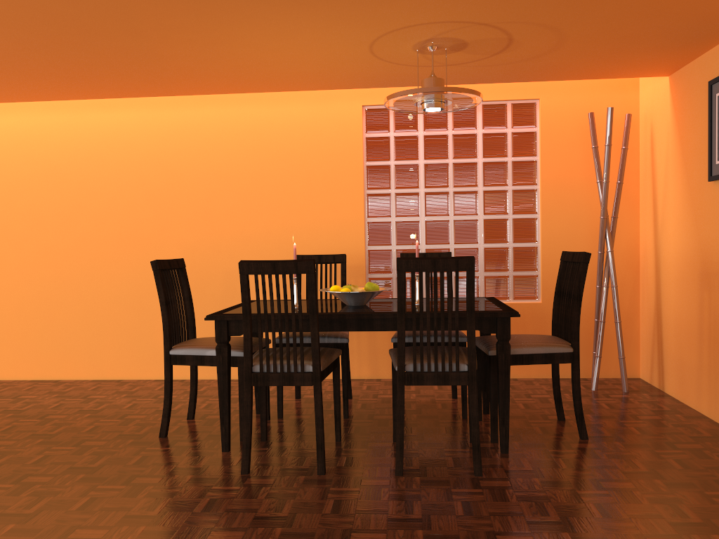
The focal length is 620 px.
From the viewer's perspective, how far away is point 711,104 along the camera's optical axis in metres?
2.84

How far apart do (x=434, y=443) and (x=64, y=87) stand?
8.60 feet

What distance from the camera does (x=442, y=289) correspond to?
225 centimetres

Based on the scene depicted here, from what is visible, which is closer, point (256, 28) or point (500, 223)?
point (256, 28)

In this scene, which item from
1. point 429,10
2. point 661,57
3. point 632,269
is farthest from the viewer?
point 632,269

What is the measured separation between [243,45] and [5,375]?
2.88 metres

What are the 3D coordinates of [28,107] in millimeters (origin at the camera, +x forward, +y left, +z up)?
(4037, 2146, 1049)

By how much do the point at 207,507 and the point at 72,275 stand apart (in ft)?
8.40

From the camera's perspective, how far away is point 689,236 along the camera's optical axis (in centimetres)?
311

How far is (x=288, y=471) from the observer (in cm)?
235

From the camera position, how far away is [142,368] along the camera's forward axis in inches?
160

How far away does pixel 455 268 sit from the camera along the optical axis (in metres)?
2.21

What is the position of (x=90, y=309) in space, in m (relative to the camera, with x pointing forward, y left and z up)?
(4.06, 1.75, -0.26)

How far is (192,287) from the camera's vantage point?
4.00m

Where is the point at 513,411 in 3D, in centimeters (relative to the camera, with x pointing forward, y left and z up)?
(311, -77, -71)

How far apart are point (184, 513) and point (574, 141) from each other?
3.02 m

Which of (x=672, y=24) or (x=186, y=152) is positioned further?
(x=186, y=152)

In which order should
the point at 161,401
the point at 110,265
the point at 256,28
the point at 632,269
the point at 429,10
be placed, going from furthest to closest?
the point at 110,265, the point at 632,269, the point at 161,401, the point at 256,28, the point at 429,10

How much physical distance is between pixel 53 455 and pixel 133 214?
72.0 inches

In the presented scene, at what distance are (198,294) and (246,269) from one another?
1.85 m

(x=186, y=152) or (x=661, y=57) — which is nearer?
(x=661, y=57)

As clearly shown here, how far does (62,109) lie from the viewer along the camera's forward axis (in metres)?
4.02

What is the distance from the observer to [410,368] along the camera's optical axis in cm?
231
